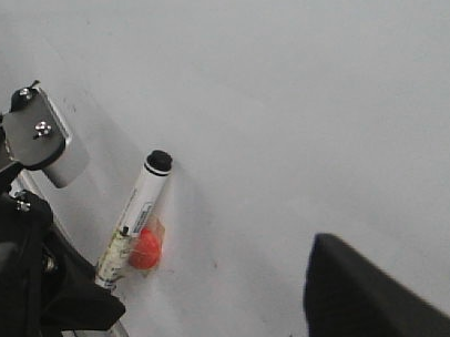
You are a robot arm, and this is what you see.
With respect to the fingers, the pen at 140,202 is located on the left.
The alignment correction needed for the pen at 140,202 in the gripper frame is 1 inch left and 3 inches down.
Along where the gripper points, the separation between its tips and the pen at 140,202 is 8 inches.
